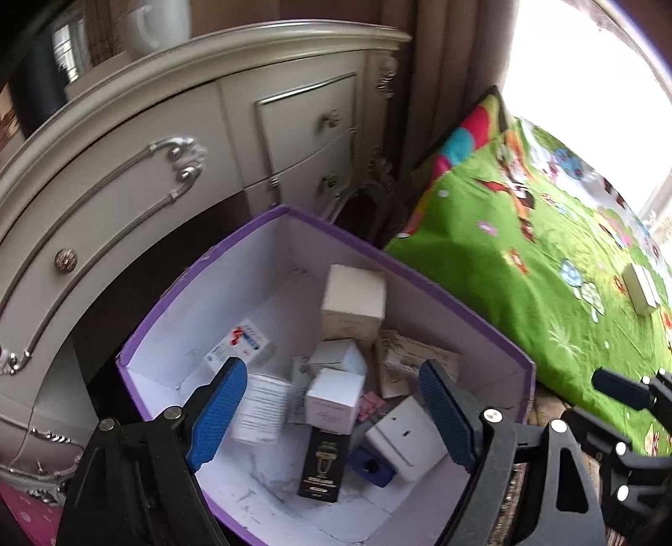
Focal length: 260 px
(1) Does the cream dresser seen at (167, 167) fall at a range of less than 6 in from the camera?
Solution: no
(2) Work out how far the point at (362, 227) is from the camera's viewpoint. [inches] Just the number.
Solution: 26.6
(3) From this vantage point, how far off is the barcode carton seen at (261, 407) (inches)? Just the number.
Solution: 8.5
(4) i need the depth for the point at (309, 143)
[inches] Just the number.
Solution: 12.6
